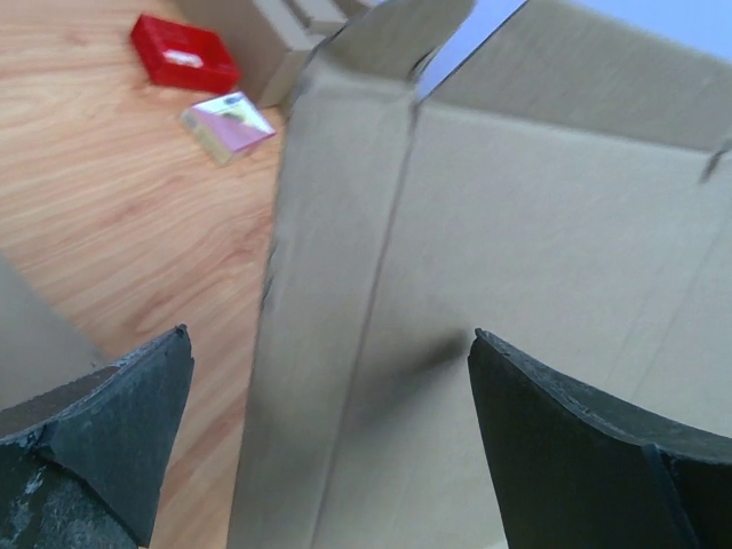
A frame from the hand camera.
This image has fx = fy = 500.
So how far is the spot at 133,292 from the spot at 501,265, in mm?

294mm.

Estimate how far from the lens the spot at 166,111 is. Answer in mm.

478mm.

How far is the spot at 317,32 from me, looking through this camera, in mm?

595mm.

Find which of the spot at 211,371 and the spot at 501,265 lies farther from the camera.

The spot at 211,371.

Work out how far the spot at 548,276 is from the camera's viewpoint. Answer in mm.

158mm.

